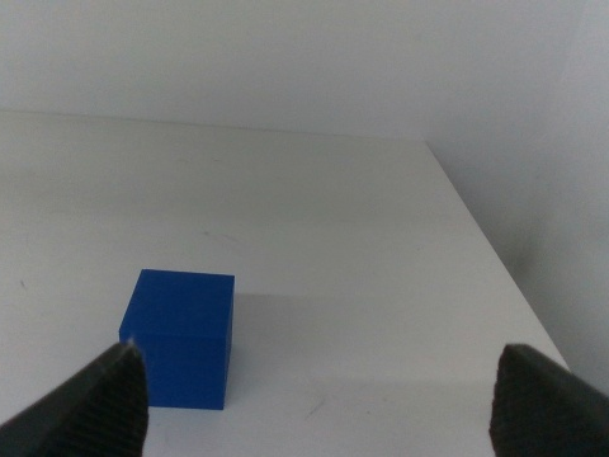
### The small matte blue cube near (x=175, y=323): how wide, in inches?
2.0 in.

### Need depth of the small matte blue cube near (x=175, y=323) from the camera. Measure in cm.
27.5 cm.

